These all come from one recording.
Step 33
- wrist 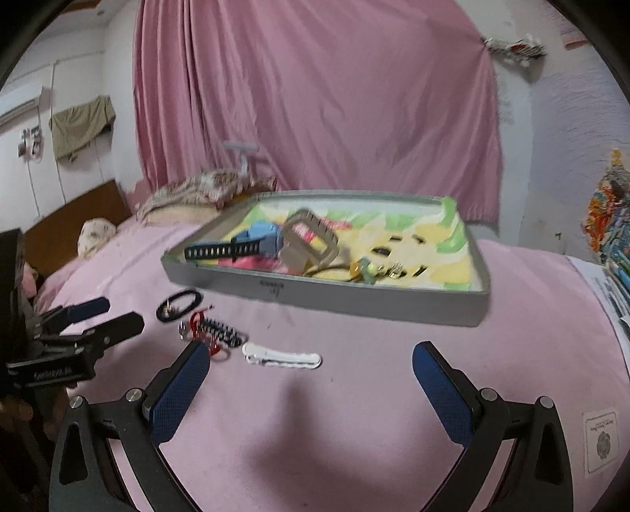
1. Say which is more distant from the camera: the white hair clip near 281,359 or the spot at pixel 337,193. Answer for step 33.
the spot at pixel 337,193
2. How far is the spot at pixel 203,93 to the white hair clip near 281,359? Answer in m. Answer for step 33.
1.579 m
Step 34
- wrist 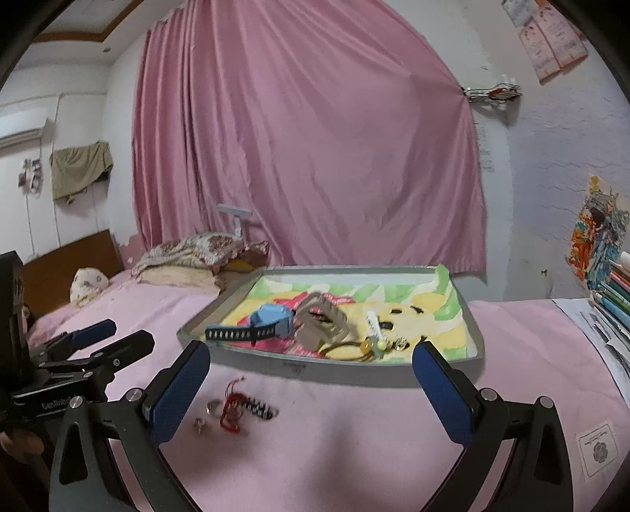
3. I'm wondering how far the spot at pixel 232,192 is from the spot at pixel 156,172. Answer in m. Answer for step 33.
0.980 m
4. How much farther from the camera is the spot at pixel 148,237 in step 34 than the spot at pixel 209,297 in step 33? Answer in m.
1.374 m
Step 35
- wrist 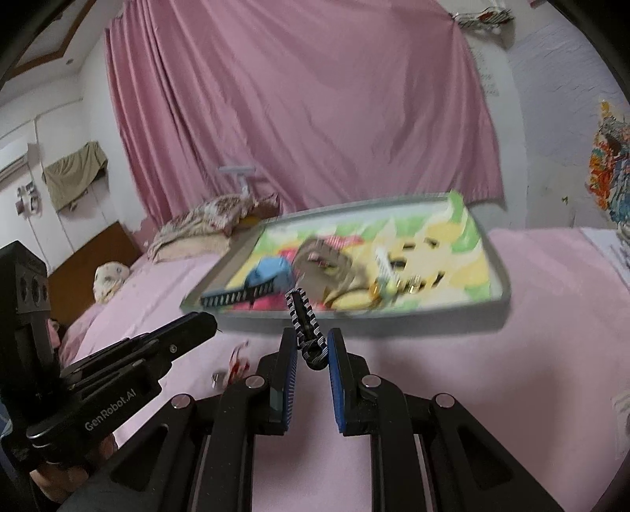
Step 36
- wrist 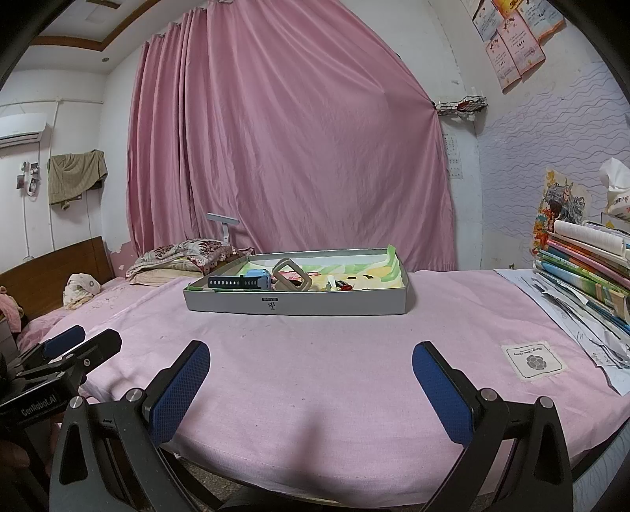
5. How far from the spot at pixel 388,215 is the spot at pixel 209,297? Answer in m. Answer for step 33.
0.287 m
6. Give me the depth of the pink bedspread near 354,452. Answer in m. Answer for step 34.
0.146 m
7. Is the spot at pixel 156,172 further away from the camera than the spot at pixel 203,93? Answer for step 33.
yep
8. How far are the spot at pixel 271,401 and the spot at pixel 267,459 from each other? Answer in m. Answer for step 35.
0.106 m
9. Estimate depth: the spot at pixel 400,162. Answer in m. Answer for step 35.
1.050 m
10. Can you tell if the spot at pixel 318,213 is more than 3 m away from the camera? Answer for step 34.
nope
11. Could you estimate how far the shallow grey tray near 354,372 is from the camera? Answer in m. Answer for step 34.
0.202 m
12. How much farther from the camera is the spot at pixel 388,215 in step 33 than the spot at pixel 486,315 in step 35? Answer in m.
0.218 m
